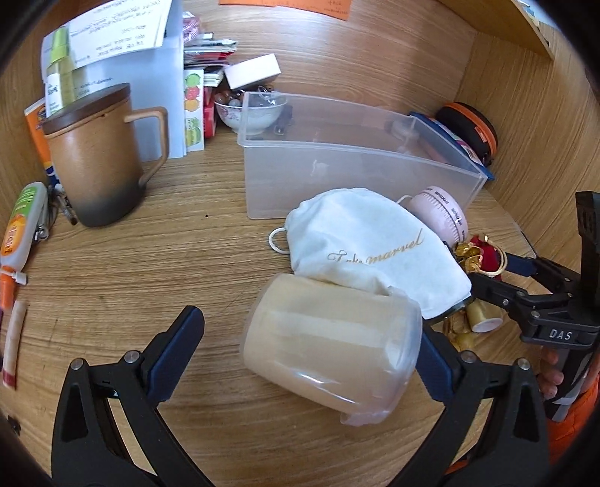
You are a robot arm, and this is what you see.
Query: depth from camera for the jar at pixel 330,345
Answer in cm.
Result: 7.8 cm
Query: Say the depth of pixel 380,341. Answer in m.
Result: 0.075 m
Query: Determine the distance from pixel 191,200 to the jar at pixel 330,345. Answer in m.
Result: 0.185 m
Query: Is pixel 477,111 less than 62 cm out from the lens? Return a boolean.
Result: true
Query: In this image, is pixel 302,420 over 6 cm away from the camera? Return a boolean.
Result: true
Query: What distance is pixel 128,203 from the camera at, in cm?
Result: 16.7 cm
